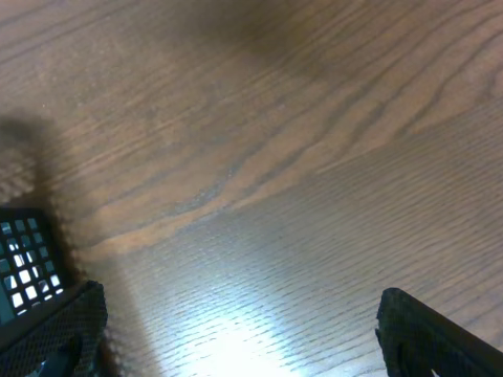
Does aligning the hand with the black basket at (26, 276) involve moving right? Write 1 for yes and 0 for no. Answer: 0
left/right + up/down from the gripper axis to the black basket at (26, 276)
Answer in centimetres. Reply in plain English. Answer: The alignment correction needed for the black basket at (26, 276) in the gripper frame is 15.2 centimetres left and 8.7 centimetres down.
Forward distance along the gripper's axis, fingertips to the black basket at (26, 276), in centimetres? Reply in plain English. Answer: Depth-wise, along the approach, the black basket at (26, 276) lies in front of the fingers by 11.9 centimetres.
